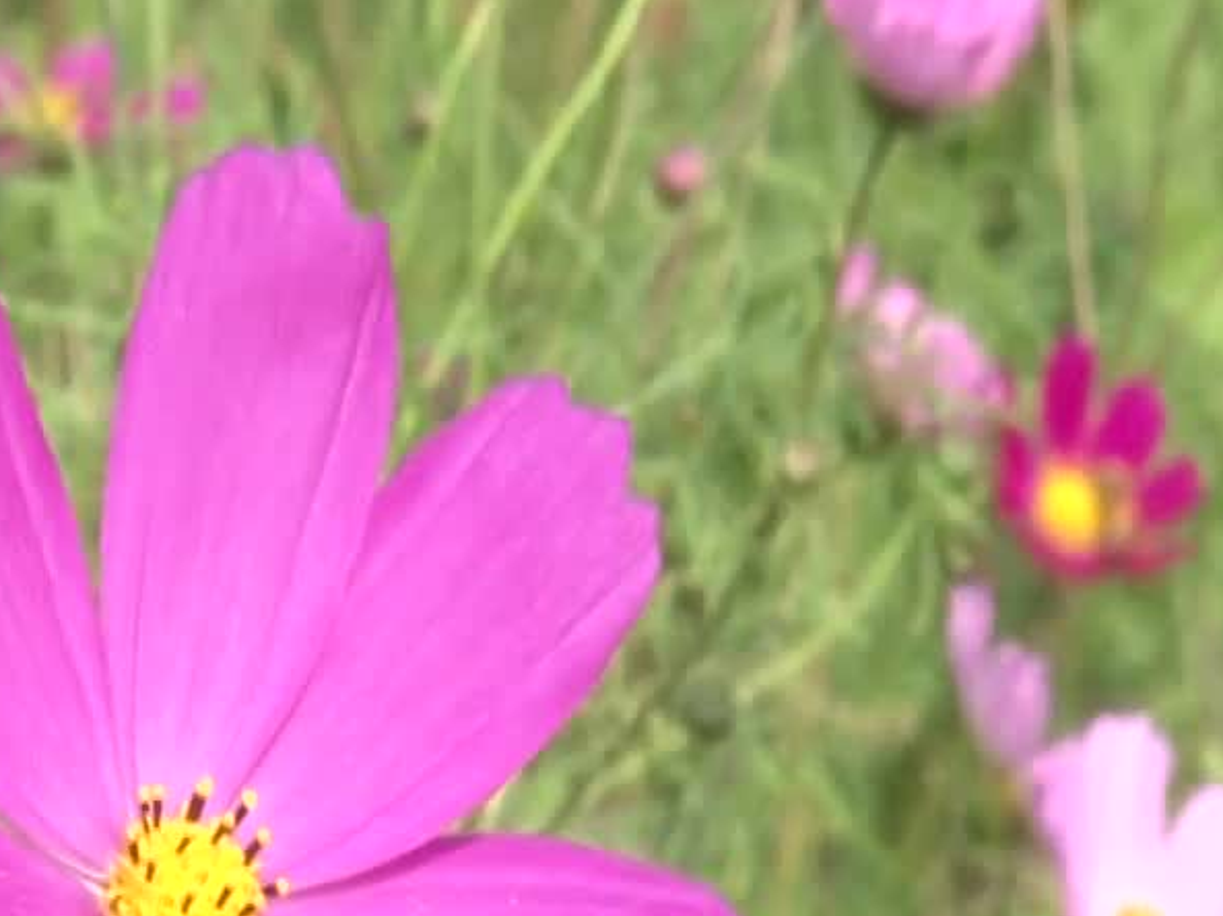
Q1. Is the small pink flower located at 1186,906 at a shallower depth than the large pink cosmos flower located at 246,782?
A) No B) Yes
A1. A

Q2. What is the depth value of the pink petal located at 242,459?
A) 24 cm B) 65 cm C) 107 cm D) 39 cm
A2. D

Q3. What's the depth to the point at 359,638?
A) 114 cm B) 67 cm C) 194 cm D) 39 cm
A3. D

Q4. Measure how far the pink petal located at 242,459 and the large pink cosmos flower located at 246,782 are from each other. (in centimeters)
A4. 2 cm

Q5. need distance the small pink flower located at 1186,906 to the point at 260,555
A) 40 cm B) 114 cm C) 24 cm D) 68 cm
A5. A

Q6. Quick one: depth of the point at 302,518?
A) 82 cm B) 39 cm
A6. B

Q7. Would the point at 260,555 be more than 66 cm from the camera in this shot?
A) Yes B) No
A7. B

